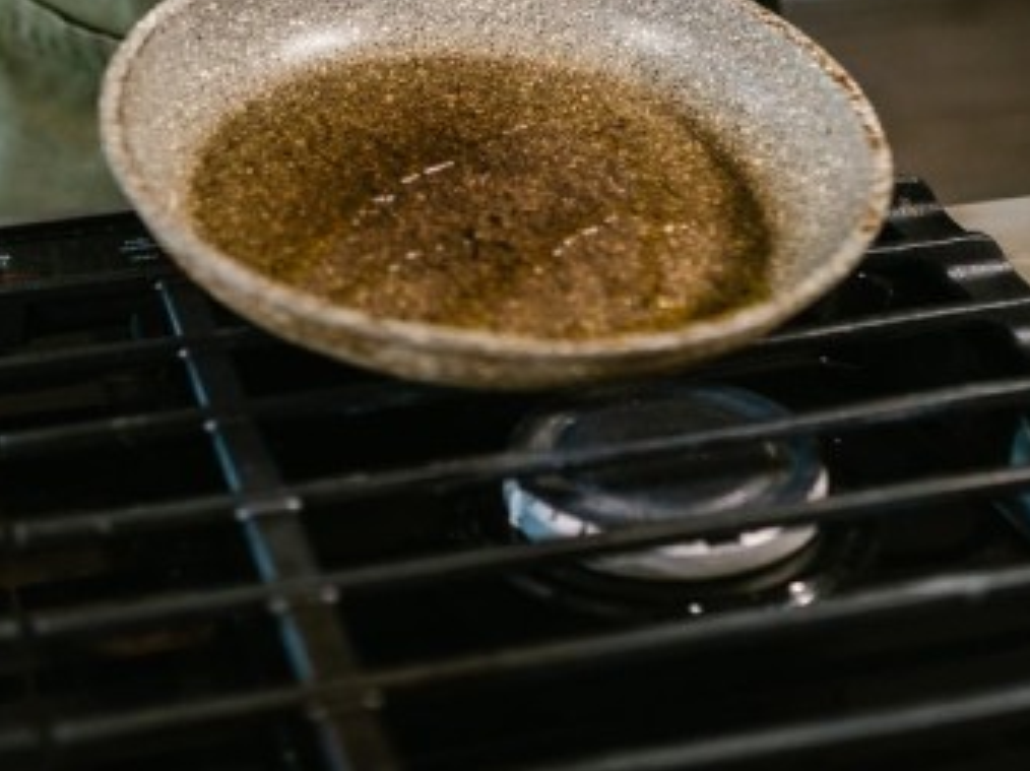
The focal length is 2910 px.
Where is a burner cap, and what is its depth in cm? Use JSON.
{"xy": [665, 479], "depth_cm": 93.6}
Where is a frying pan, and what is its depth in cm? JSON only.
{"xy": [501, 16], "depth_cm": 103.5}
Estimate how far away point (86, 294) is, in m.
1.001
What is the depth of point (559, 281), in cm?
91.6
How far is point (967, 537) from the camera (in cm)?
94.5
